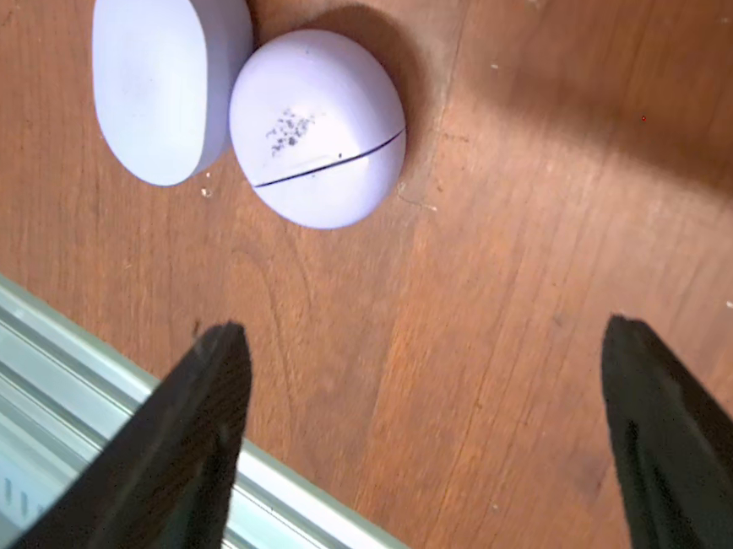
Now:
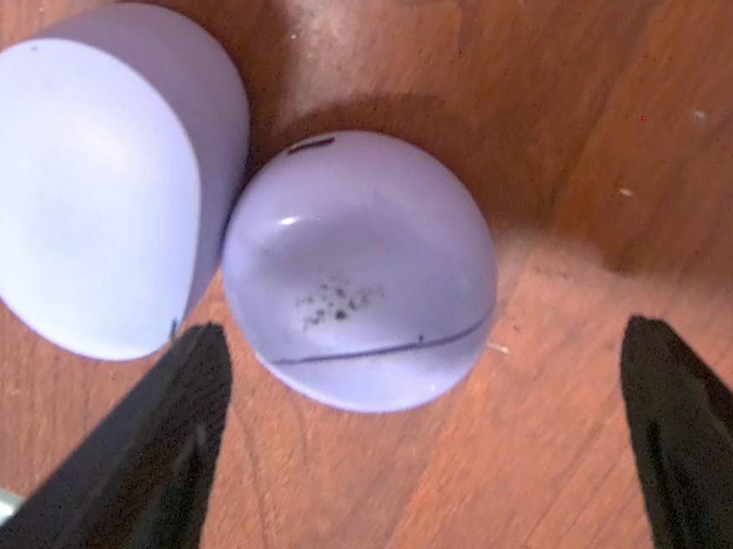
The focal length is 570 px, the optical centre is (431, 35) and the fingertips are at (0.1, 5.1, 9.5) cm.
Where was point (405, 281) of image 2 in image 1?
[331, 118]
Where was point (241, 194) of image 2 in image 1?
[240, 71]
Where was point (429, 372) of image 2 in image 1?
[345, 183]
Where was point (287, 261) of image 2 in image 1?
[261, 107]
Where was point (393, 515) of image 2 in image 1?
[376, 372]
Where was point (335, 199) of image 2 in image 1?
[291, 68]
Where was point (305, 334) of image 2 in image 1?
[273, 159]
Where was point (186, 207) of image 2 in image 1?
[199, 70]
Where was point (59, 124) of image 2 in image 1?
[133, 17]
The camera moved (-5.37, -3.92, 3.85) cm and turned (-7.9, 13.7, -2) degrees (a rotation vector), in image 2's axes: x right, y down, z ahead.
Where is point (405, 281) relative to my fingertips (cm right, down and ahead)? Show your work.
In image 1: (331, 118)
Lens distortion: small
With the camera's turn undone = (331, 118) rotated by (7.9, -13.7, 2) degrees = (181, 35)
Parallax in y = 35 - 281 = -246 px
Pixels from centre = 35 - 35 = 0 px
Depth = (focal length * move down - pixels from centre * move ahead) / parallax = (570 * (-3.92) - 0 * 3.85) / (-246) = (-2234.4 - 0) / (-246) = -2234.4 / (-246) = 9.1 cm
Right of the camera ≈ -0.4 cm
Down from the camera ≈ 3.7 cm
From the fingertips = (right, down, depth) - fingertips = (-0.4, 3.7, 9.1) - (0.1, 5.1, 9.5) = (-0.5, -1.4, -0.4) cm
Between the fingers? maybe
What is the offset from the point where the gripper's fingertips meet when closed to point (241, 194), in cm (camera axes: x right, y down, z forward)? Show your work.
In image 1: (240, 71)
Lens distortion: small
With the camera's turn undone = (240, 71) rotated by (7.9, -13.7, 2) degrees = (71, -19)
Parallax in y = -19 - 194 = -213 px
Pixels from centre = -19 - 35 = -54 px
Depth = (focal length * move down - pixels from centre * move ahead) / parallax = (570 * (-3.92) - (-54) * 3.85) / (-213) = (-2234.4 - (-207.9)) / (-213) = -2026.5 / (-213) = 9.5 cm
Right of the camera ≈ -3.1 cm
Down from the camera ≈ 2.5 cm
From the fingertips = (right, down, depth) - fingertips = (-3.1, 2.5, 9.5) - (0.1, 5.1, 9.5) = (-3.2, -2.6, 0.0) cm
Between the fingers? no
